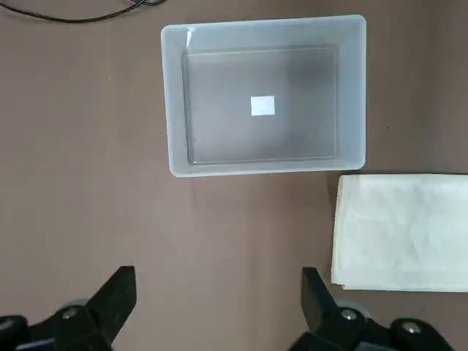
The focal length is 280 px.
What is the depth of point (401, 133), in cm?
55.9
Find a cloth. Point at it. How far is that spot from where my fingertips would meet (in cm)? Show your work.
Where the fingertips would meet: at (220, 271), depth ≈ 15.6 cm
Cloth: at (400, 239), depth ≈ 57.4 cm
Forward = object depth − fingertip depth = 57.4 − 15.6 = 41.8 cm
Right of the fingertips ≈ 34.5 cm
Down from the fingertips ≈ 7.2 cm
Distance = √(forward² + right² + down²) = √(41.8² + 34.5² + 7.2²) = 54.7 cm
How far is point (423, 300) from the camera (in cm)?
59.6
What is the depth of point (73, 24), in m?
0.55
